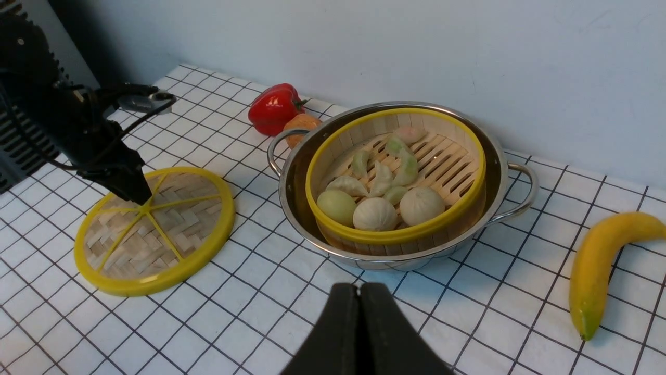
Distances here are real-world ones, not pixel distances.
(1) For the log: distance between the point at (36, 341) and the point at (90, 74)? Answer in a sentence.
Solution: From the point at (36, 341) to the point at (90, 74) it is 734 mm.
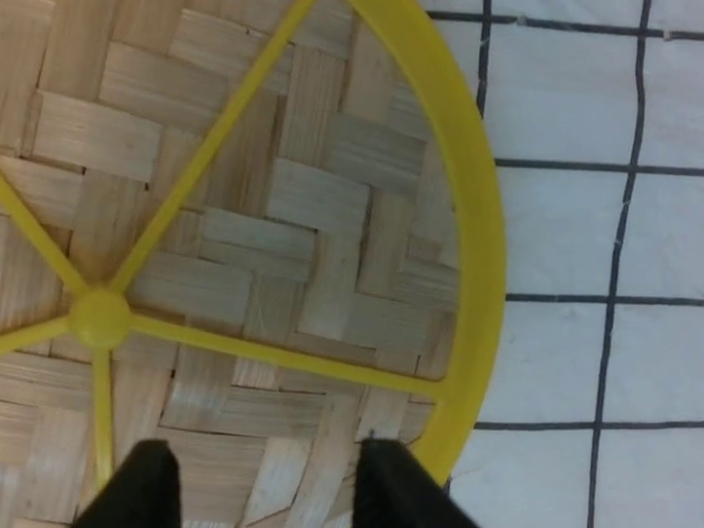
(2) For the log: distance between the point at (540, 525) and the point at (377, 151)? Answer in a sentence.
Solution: From the point at (540, 525) to the point at (377, 151) it is 131 mm.
